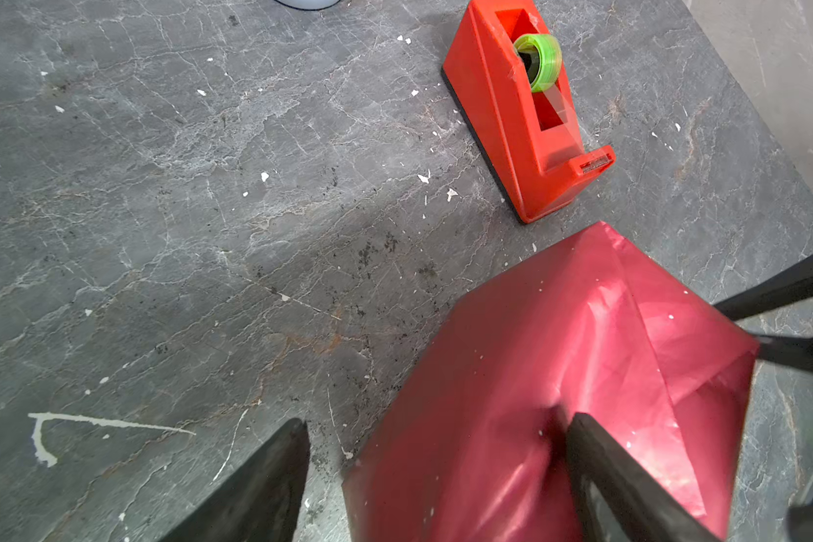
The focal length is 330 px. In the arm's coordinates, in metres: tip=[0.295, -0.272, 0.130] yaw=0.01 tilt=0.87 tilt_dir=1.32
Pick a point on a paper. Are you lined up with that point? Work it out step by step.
Paper: at (553, 354)
Where the gripper would land if lowered vertically: (430, 438)
Gap right in the picture ≈ 0.033 m
Gap up in the picture ≈ 0.022 m
Picture right, in the arm's axes = (cos(yaw), sin(yaw)) = (cos(0.01), sin(0.01)) = (1.000, 0.010)
Picture up, in the arm's axes = (-sin(yaw), cos(yaw)) = (-0.010, 1.000)
Move = gap right × picture right + gap up × picture up = 0.033 × (1.000, 0.010) + 0.022 × (-0.010, 1.000) = (0.033, 0.022) m
Goal = tip + move = (0.295, -0.272) + (0.033, 0.022) = (0.328, -0.250) m
Distance to move = √(0.033² + 0.022²) = 0.040 m
Lined up (within 0.02 m)? 0.040 ≥ 0.02, so no
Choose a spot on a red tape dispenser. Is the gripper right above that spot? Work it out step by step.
Red tape dispenser: at (522, 110)
Where the gripper would land if lowered vertically: (430, 438)
Gap right in the picture ≈ 0.084 m
Gap up in the picture ≈ 0.184 m
Picture right, in the arm's axes = (cos(yaw), sin(yaw)) = (cos(0.01), sin(0.01)) = (1.000, 0.010)
Picture up, in the arm's axes = (-sin(yaw), cos(yaw)) = (-0.010, 1.000)
Move = gap right × picture right + gap up × picture up = 0.084 × (1.000, 0.010) + 0.184 × (-0.010, 1.000) = (0.082, 0.185) m
Goal = tip + move = (0.295, -0.272) + (0.082, 0.185) = (0.377, -0.087) m
Distance to move = √(0.082² + 0.185²) = 0.202 m
Lined up (within 0.02 m)? 0.202 ≥ 0.02, so no
